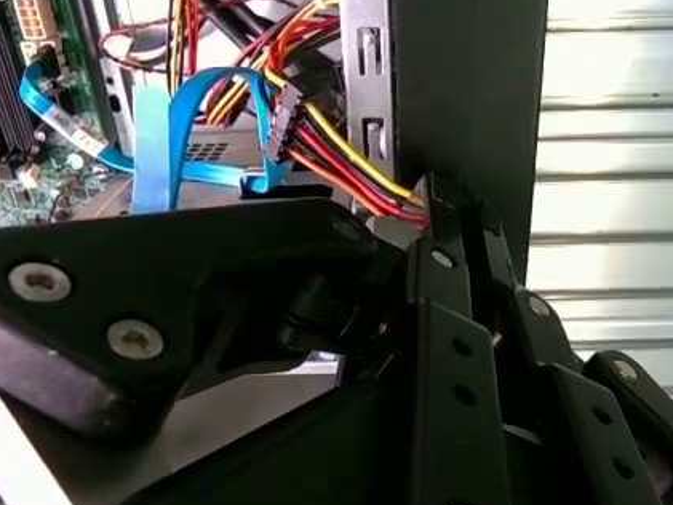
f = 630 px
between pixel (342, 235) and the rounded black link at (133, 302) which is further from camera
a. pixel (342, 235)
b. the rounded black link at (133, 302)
a.
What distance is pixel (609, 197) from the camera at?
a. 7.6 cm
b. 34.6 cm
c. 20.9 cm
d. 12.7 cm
b.
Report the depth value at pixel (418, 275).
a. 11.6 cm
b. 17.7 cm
a.
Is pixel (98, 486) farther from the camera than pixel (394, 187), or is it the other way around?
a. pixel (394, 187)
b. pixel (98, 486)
a.
